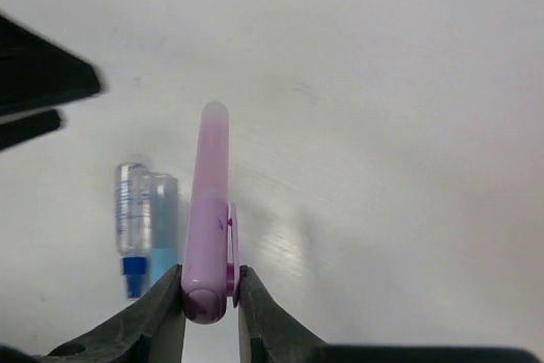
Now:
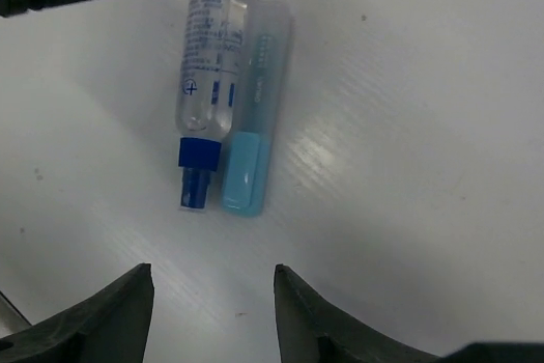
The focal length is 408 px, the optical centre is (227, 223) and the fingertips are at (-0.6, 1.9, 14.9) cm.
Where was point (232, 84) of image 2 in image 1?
[147, 222]
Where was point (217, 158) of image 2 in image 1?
[144, 266]
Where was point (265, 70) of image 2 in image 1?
[164, 211]
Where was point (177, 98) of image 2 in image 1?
[116, 237]
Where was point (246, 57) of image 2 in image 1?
[152, 206]
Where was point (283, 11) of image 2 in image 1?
[170, 179]
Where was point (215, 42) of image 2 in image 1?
[133, 202]
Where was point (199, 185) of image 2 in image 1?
[136, 284]
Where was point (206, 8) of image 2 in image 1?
[125, 186]
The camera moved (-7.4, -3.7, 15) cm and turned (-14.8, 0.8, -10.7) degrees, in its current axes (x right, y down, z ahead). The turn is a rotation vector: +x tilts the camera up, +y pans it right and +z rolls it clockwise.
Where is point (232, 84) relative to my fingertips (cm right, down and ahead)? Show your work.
In image 1: (147, 222)
Lens distortion: small
With the camera's turn undone = (147, 222) rotated by (14.8, -0.8, 10.7) degrees = (150, 98)
Disparity in x = 150 - 232 = -82 px
Pixels from centre = 150 - 227 = -77 px
Depth = (focal length * move right - pixels from centre * move ahead) / disparity = (408 * (-7.4) - (-77) * 15) / (-82) = (-3019.2 - (-1155)) / (-82) = -1864.2 / (-82) = 22.7 cm
Right of the camera = (x - centre x) * depth / focal length = (232 - 227) * 22.7 / 408 = 0.3 cm
Down from the camera = (y - centre y) * depth / focal length = (84 - 223) * 22.7 / 408 = -7.7 cm
Offset = (right, down, depth) - fingertips = (0.3, -7.7, 22.7) - (-0.6, 1.9, 14.9) = (0.9, -9.6, 7.8) cm
Is that point where the fingertips would close? no
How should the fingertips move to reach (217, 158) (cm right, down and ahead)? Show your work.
In image 1: (144, 266)
Lens distortion: small
With the camera's turn undone = (144, 266) rotated by (14.8, -0.8, 10.7) degrees = (140, 143)
Disparity in x = 140 - 217 = -77 px
Pixels from centre = 140 - 227 = -87 px
Depth = (focal length * move right - pixels from centre * move ahead) / disparity = (408 * (-7.4) - (-87) * 15) / (-77) = (-3019.2 - (-1305)) / (-77) = -1714.2 / (-77) = 22.3 cm
Right of the camera = (x - centre x) * depth / focal length = (217 - 227) * 22.3 / 408 = -0.5 cm
Down from the camera = (y - centre y) * depth / focal length = (158 - 223) * 22.3 / 408 = -3.6 cm
Offset = (right, down, depth) - fingertips = (-0.5, -3.6, 22.3) - (-0.6, 1.9, 14.9) = (0.1, -5.5, 7.4) cm
Is that point where the fingertips would close? no
